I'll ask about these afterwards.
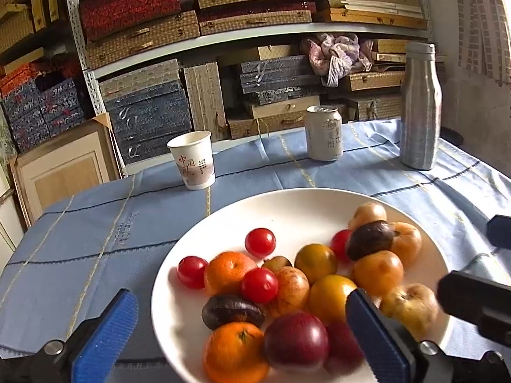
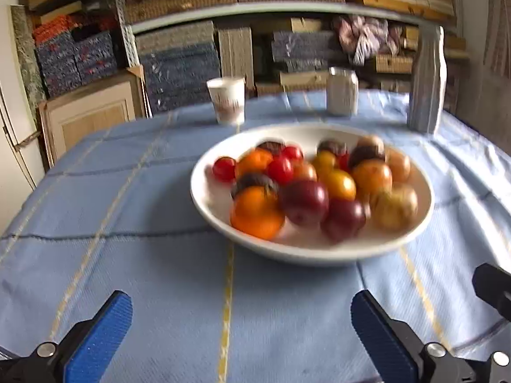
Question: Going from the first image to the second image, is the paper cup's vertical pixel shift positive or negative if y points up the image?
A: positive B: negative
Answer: A

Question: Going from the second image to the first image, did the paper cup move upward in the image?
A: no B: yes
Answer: A

